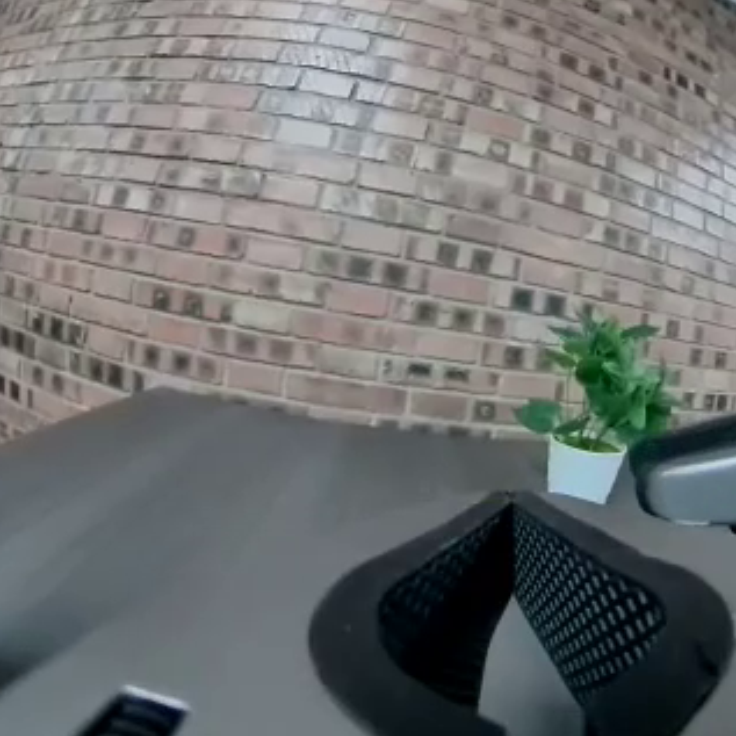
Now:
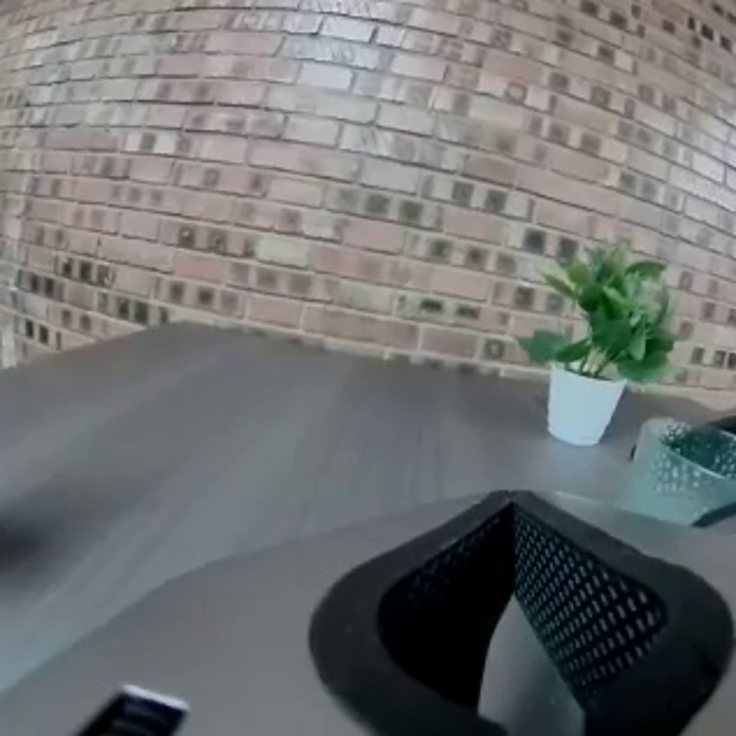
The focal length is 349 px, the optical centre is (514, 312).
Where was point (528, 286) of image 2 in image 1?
[517, 345]
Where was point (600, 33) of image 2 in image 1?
[579, 87]
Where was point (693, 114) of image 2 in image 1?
[671, 164]
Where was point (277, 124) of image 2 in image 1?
[254, 182]
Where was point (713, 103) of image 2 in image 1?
[691, 151]
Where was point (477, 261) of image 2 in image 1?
[464, 322]
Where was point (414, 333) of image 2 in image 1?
[402, 398]
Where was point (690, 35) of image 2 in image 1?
[666, 85]
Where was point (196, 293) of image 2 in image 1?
[171, 358]
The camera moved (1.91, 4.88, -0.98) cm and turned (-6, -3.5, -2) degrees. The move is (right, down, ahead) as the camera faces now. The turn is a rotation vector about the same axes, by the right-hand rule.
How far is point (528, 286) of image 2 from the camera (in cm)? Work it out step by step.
In image 1: (517, 345)
Lens distortion: small
Without the rotation = (517, 345) rotated by (6, 3.5, 2) degrees = (538, 309)
Parallax in y = 309 - 286 = 23 px
Pixels from centre = 309 - 312 = -3 px
Depth = (focal length * move down - pixels from centre * move ahead) / parallax = (349 * 4.88 - (-3) * (-0.98)) / 23 = (1703.12 - 2.94) / 23 = 1700.18 / 23 = 73.9 cm
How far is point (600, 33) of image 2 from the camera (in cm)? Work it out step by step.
In image 1: (579, 87)
Lens distortion: too large to triangulate
Depth by eye ~ 69.0 cm
